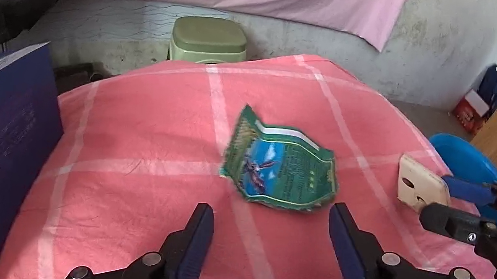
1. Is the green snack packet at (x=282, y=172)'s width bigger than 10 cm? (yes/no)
no
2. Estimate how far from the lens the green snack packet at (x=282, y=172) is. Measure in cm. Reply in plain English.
The depth of the green snack packet at (x=282, y=172) is 14.2 cm.
